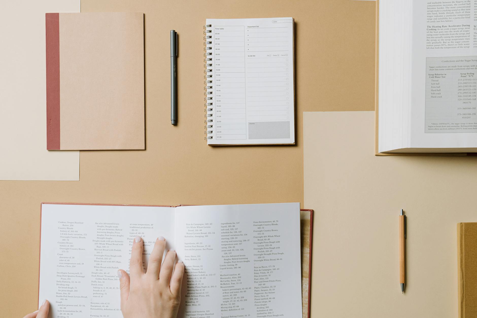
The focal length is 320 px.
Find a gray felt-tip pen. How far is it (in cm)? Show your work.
Pixel: (173, 77)
Edges: (172, 29), (173, 124)
Size in pixels = √((173 - 172)² + (124 - 29)²) = 95 px
True size ≈ 14.4 cm
Depth = focal length · true size / size in pixels = 320 · 14.4 / 95 = 48.5 cm
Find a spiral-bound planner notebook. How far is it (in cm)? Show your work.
Pixel: (249, 81)
Edges: (248, 18), (250, 144)
Size in pixels = √((250 - 248)² + (144 - 18)²) = 126 px
True size ≈ 19.0 cm
Depth = focal length · true size / size in pixels = 320 · 19.0 / 126 = 48.3 cm
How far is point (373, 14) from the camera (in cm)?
48.2
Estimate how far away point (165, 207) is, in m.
0.477
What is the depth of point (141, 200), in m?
0.487
